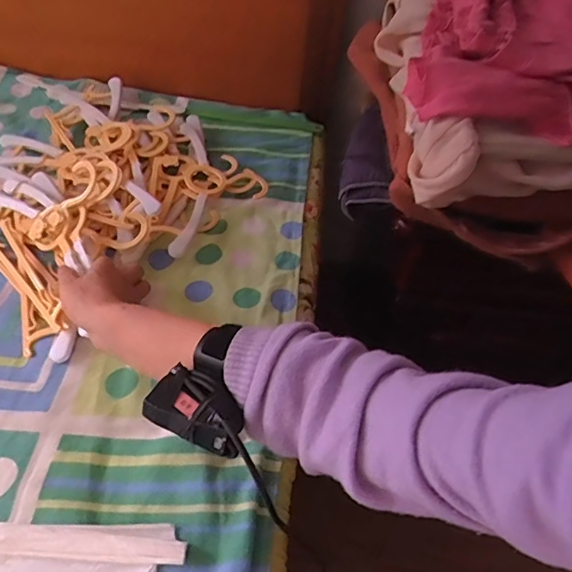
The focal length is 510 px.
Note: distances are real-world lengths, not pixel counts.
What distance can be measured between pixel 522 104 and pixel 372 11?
0.361 m

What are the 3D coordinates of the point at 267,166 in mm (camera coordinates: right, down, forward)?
(-27, -180, 778)

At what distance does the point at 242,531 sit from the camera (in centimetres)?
43.3

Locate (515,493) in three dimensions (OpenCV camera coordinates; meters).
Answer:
(0.116, 0.105, 0.255)

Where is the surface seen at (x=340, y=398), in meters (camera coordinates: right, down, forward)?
(0.037, 0.076, 0.343)

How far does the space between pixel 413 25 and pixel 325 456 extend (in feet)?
1.478

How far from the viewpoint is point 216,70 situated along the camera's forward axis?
88.2 cm

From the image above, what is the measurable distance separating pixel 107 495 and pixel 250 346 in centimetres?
20.2

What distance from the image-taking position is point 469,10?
0.494 m

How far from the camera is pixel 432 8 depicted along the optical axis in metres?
0.546

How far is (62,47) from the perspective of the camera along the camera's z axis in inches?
34.98

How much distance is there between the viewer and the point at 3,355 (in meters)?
0.533

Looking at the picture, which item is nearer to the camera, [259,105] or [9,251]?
[9,251]

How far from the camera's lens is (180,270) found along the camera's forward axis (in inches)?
24.15

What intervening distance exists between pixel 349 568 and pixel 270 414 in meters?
0.610

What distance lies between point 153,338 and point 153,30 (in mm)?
628

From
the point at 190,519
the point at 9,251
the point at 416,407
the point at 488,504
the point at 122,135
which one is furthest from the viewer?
the point at 122,135

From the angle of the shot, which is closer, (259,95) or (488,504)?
(488,504)

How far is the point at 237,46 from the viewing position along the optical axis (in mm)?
840

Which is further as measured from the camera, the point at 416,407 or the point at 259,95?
the point at 259,95

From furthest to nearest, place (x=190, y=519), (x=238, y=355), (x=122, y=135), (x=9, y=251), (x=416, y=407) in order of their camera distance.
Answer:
1. (x=122, y=135)
2. (x=9, y=251)
3. (x=190, y=519)
4. (x=238, y=355)
5. (x=416, y=407)

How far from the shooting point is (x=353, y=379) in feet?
1.129

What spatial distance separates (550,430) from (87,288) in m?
0.392
